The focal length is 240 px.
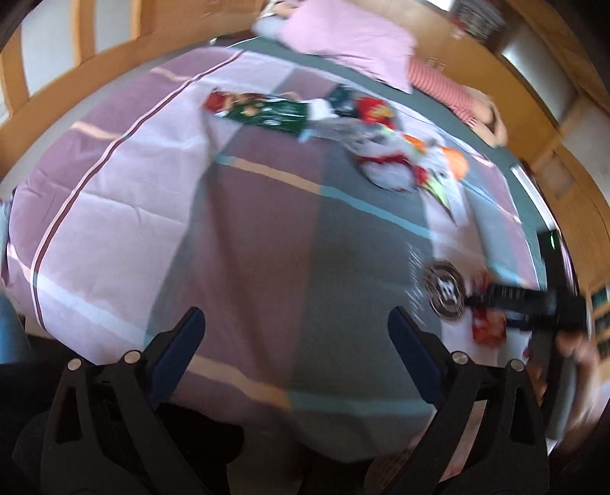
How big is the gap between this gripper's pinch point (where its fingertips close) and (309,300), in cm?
5.6

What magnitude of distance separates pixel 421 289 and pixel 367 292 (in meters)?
0.07

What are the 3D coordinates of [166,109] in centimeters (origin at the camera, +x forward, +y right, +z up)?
(26.2, -19.0, 19.9)

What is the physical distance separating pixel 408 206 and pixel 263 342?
243 mm

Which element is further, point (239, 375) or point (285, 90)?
point (285, 90)

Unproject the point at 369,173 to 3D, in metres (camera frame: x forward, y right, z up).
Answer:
(0.262, 0.089, 0.086)

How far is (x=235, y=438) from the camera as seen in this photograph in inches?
4.74

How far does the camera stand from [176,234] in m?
0.18

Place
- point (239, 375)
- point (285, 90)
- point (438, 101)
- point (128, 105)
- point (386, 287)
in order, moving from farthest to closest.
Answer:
point (438, 101) → point (285, 90) → point (128, 105) → point (386, 287) → point (239, 375)

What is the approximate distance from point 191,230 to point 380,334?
186mm

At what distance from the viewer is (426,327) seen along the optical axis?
0.651ft

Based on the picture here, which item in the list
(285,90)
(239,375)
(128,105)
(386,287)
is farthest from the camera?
(285,90)

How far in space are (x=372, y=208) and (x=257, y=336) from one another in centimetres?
18.7

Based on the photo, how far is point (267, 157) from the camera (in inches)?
10.02

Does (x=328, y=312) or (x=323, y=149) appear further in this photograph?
(x=323, y=149)

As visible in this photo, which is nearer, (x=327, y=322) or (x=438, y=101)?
(x=327, y=322)

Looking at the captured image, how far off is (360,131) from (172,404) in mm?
333

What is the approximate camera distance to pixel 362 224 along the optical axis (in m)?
0.24

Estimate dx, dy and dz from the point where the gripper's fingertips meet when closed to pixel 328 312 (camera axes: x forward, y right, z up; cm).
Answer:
(5.4, 2.7, -2.0)

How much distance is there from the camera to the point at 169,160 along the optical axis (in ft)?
0.71

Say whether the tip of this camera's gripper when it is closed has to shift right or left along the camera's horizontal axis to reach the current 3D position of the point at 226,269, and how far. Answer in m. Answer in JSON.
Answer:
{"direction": "left", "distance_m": 0.054}

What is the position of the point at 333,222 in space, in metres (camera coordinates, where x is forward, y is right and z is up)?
(0.231, 0.037, 0.022)

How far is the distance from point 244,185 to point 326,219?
0.09 m

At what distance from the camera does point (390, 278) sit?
0.708 ft

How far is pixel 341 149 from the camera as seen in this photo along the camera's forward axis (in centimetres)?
30.3

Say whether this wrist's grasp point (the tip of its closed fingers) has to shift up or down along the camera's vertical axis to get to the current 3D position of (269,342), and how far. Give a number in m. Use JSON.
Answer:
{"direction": "down", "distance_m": 0.037}

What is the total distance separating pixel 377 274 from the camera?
21.4 centimetres
